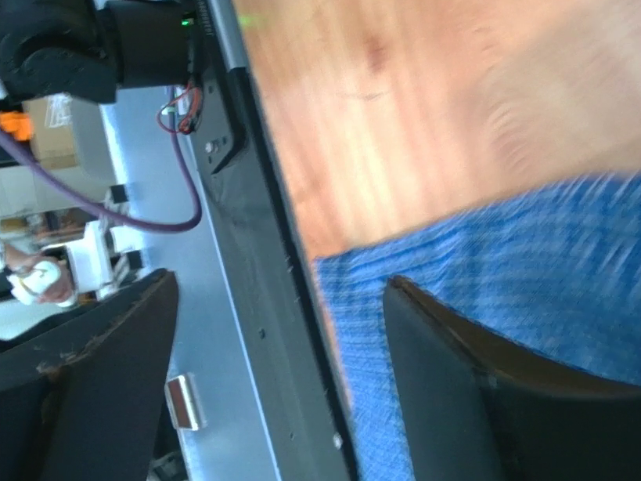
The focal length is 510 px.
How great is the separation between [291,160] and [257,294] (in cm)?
12.3

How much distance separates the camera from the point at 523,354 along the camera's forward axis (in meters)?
0.087

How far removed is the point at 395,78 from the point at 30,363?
177 millimetres

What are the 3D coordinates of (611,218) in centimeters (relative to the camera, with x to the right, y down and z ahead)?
(7.9, -0.6, 14.4)

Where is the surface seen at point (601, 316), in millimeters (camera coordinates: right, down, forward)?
(78, 21, 146)

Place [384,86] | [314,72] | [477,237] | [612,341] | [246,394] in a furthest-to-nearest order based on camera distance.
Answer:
[246,394]
[314,72]
[384,86]
[477,237]
[612,341]

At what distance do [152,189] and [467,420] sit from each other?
0.609 m

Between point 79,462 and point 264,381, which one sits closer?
point 79,462

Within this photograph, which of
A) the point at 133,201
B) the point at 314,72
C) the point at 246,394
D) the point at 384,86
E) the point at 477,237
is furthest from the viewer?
the point at 133,201

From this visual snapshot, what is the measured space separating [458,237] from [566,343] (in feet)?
0.163

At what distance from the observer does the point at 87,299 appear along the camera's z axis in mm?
1033

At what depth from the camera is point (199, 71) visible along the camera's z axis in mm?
366

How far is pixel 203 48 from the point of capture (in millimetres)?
355

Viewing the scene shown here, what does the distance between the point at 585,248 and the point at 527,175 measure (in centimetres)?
3.0

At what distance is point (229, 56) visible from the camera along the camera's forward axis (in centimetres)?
34.5

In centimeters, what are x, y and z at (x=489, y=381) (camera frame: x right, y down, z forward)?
(2.4, 2.0, 7.5)

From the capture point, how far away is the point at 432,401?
103mm

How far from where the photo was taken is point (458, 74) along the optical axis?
181mm

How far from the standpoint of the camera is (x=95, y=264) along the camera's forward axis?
1.009 meters

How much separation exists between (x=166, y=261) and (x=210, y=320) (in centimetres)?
15.9

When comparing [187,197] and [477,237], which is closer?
[477,237]

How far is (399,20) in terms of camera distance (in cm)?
20.0

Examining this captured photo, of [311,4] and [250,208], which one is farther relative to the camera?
[250,208]
